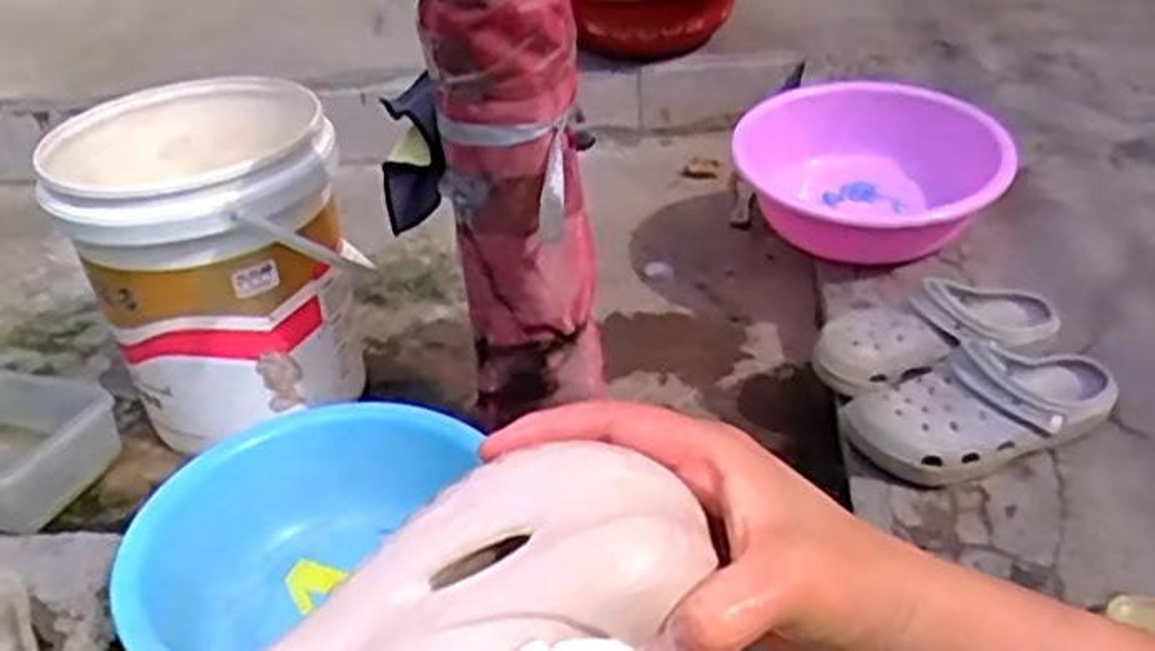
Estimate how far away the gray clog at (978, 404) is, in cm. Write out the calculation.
Endpoints: (863, 455), (1093, 360)
Actual size ≈ 27.1 cm
Apparent size = √((1093 − 863)² + (455 − 360)²) = 249 px
Focal length ≈ 1030 px
Depth = focal length × actual size / apparent size = 1030 × 27.1 / 249 = 112.1 cm
